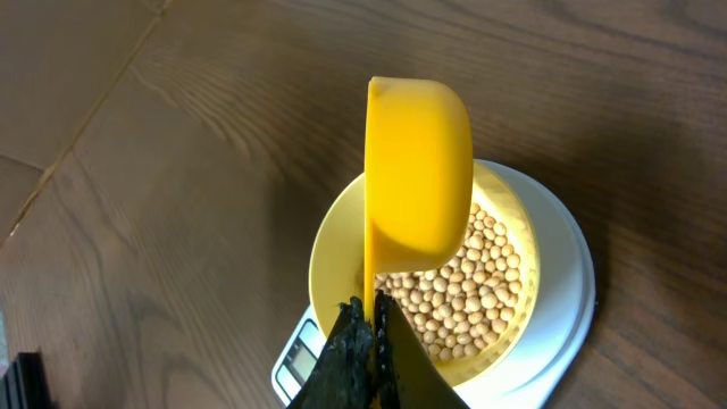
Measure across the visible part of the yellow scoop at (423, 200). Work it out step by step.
Physical size ≈ 3.0 cm
Opposite edges: (365, 199), (470, 201)
Size in the image = sqrt((470 - 365)^2 + (201 - 199)^2) = 105 px
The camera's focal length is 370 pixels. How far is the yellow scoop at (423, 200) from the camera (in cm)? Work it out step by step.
Distance from the camera = focal length * physical size / size in the image = 370 * 3.0 / 105 = 10.6 cm
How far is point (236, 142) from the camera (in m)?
0.442
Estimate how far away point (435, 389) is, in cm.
5.9
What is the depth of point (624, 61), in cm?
24.6
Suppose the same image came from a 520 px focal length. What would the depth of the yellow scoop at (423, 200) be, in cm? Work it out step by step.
Distance from the camera = focal length * physical size / size in the image = 520 * 3.0 / 105 = 14.9 cm
